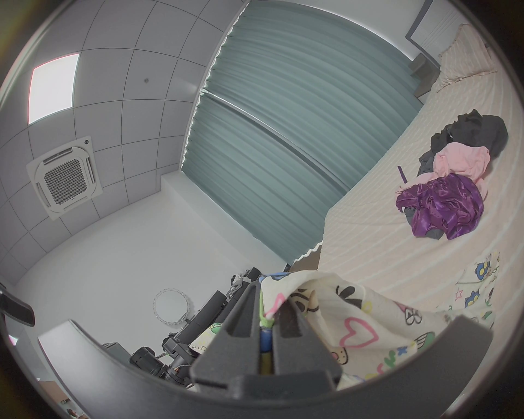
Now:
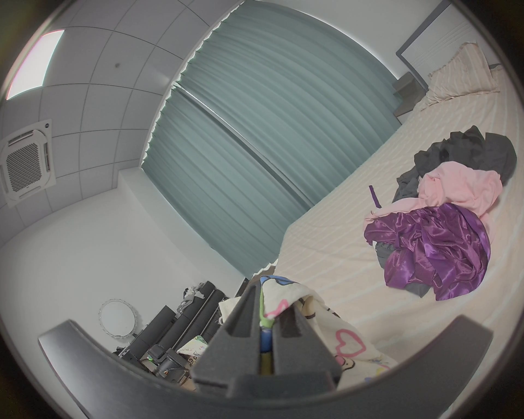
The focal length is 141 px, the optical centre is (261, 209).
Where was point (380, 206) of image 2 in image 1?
[406, 181]
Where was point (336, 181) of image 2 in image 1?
[369, 165]
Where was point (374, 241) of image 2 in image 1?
[403, 207]
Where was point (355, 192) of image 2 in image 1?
[386, 173]
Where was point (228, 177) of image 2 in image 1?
[267, 170]
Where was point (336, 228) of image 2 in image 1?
[373, 204]
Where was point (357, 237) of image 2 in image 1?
[391, 208]
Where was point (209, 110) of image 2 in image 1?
[242, 111]
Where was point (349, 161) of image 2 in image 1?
[378, 144]
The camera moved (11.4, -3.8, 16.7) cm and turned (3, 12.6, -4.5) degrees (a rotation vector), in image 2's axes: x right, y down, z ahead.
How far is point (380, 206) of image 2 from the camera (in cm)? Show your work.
Match in image 1: (406, 181)
Lens distortion: too large to triangulate
Estimated depth ≈ 45.6 cm
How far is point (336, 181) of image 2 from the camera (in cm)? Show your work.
Match in image 1: (369, 165)
Lens distortion: too large to triangulate
Estimated depth ≈ 132.1 cm
